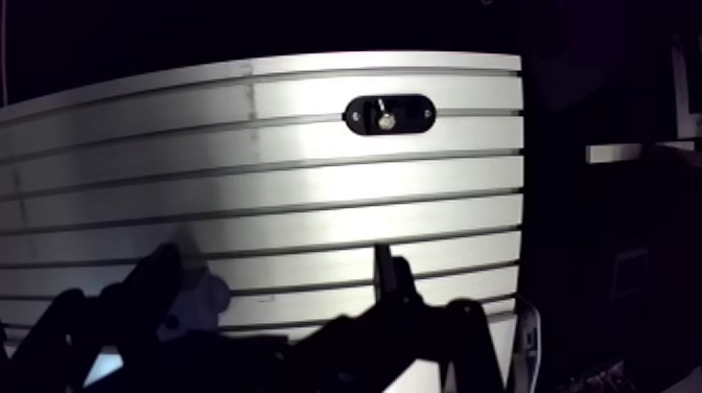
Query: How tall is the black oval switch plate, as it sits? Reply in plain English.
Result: It's 5.3 centimetres tall.
